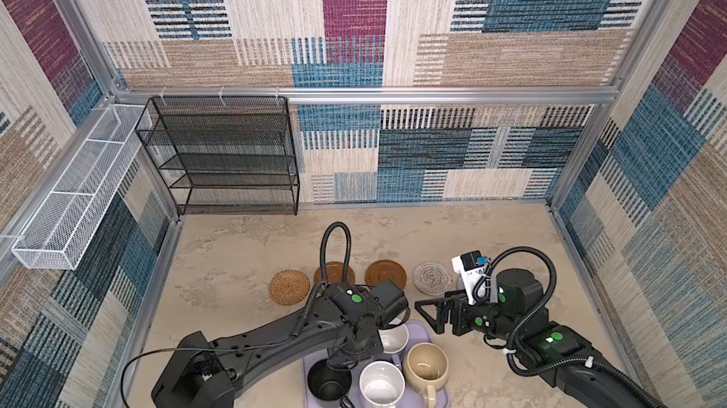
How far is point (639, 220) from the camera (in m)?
0.913
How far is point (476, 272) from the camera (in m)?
0.710
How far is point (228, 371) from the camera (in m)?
0.451
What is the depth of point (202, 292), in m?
1.040
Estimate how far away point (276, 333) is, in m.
0.505
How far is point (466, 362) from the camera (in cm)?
91.2
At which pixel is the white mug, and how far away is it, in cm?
(382, 384), 86.6 cm
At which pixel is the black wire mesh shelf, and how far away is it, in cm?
(212, 152), 111.1 cm
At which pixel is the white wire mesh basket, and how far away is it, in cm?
(66, 219), 73.8 cm
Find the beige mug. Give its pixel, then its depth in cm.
(426, 364), 89.3 cm
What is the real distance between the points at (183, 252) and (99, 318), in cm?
28.8
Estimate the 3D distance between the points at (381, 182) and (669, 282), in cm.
73.7
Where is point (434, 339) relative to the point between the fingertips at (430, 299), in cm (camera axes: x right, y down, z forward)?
3.6, 11.3, 13.8
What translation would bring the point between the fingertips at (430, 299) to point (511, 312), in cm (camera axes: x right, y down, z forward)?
9.4, -0.4, -17.0
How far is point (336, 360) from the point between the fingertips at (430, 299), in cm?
22.7
